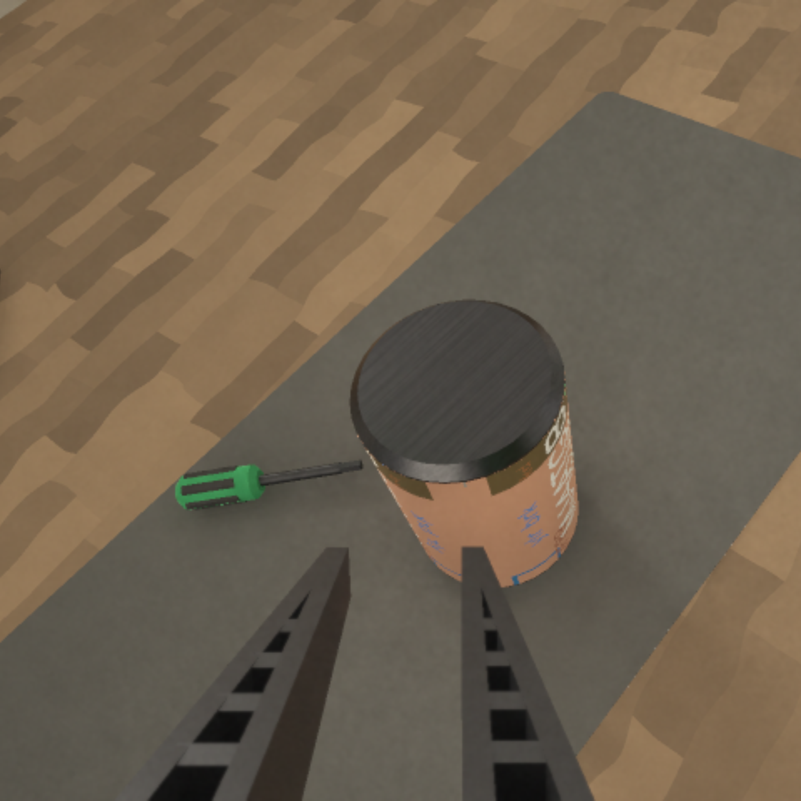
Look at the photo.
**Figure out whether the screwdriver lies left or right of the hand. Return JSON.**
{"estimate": "left"}

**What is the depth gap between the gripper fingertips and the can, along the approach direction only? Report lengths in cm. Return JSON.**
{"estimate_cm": 10.2}

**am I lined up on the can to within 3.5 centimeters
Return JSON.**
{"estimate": true}

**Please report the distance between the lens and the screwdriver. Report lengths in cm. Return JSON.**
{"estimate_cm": 34.7}

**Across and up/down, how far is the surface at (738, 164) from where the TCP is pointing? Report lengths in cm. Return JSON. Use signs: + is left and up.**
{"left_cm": -17.3, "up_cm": 8.8}

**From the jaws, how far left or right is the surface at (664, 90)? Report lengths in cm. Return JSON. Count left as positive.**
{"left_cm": -14.4}

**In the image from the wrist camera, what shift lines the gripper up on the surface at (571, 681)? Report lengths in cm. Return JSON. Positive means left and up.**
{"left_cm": -5.4, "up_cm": -11.9}

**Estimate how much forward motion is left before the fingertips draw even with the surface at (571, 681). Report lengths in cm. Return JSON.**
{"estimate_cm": 13.4}

